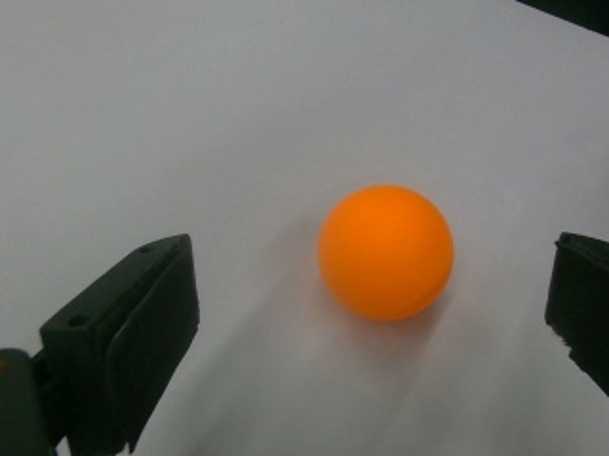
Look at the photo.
Q: Let me know the depth of pixel x=160, y=274.
[A] 138 millimeters
[B] 75 millimeters
A: [B]
Q: From the camera, how far is pixel x=18, y=137?
[A] 106 millimeters
[B] 170 millimeters
A: [B]
Q: How do pixel x=455, y=80 and pixel x=343, y=177 compare, which is closer to the camera?
[A] pixel x=455, y=80
[B] pixel x=343, y=177
A: [B]
Q: Please tell me whether pixel x=564, y=398 or pixel x=469, y=122 is farther from the camera.
[A] pixel x=564, y=398
[B] pixel x=469, y=122
A: [B]
